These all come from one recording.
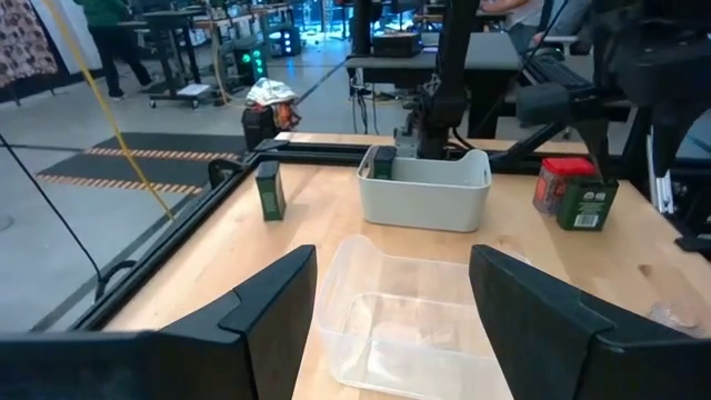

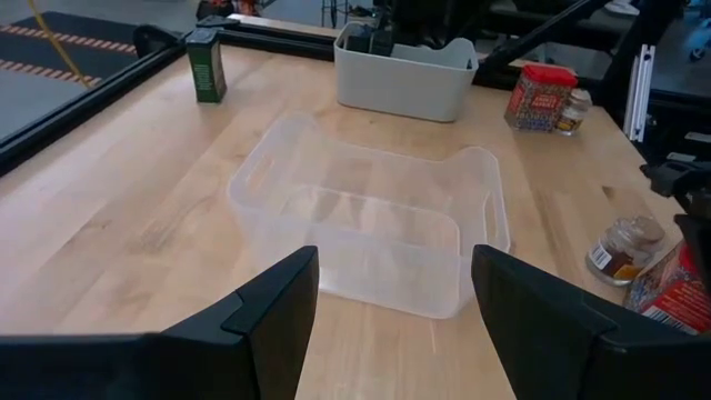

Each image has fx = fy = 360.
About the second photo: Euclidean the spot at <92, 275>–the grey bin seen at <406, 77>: 40 centimeters
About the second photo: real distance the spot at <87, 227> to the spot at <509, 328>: 35 centimeters
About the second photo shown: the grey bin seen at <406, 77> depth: 47 centimeters
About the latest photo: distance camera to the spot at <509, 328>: 8 centimeters
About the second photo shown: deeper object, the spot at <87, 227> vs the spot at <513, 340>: The spot at <87, 227>
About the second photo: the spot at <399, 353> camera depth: 26 centimeters
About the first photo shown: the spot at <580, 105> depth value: 32 centimeters
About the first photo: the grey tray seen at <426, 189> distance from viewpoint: 51 centimeters
